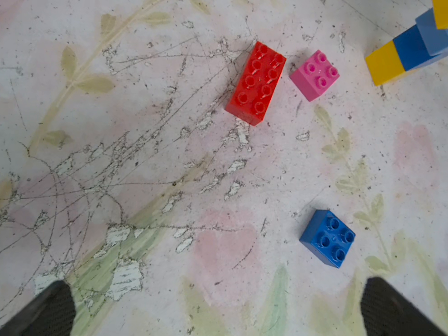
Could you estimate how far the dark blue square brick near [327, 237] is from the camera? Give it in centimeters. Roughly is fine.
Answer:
24 cm
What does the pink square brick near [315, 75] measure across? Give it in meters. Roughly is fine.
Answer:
0.04 m
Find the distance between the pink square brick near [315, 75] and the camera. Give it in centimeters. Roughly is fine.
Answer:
28 cm
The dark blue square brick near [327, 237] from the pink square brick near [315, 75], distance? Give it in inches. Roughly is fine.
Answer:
5 in
